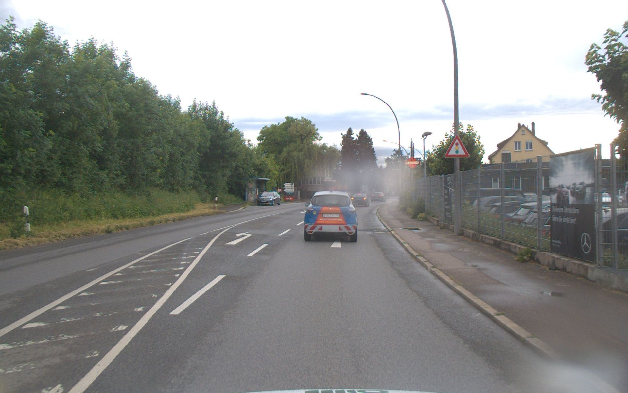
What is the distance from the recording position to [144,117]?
28815 millimetres

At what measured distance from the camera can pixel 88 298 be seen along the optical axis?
294 inches

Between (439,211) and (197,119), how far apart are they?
2968 centimetres

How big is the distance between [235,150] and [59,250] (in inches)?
1378

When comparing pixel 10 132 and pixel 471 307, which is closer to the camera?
pixel 471 307

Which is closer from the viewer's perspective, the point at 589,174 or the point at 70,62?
the point at 589,174

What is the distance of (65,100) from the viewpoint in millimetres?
21951

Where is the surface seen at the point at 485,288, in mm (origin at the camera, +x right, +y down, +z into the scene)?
(2543, 1386, 8066)

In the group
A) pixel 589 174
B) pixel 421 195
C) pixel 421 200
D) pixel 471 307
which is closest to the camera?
pixel 471 307

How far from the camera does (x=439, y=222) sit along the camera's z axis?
23.6 metres

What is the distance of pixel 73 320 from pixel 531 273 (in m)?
7.43

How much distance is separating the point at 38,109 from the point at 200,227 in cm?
766

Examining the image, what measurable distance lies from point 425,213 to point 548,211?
16.6m

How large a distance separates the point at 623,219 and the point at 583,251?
0.86 meters

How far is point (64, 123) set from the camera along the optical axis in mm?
21386

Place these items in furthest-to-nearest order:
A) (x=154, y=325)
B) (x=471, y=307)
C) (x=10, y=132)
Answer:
(x=10, y=132), (x=471, y=307), (x=154, y=325)

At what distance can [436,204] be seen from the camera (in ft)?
81.2

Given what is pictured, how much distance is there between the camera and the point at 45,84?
19732 mm

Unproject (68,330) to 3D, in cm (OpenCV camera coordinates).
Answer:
(-274, 142, 577)

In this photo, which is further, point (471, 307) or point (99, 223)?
point (99, 223)

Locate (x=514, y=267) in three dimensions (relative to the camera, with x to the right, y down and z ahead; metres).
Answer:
(3.79, 1.37, 10.29)

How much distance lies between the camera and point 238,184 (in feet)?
195

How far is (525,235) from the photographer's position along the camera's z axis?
12137mm
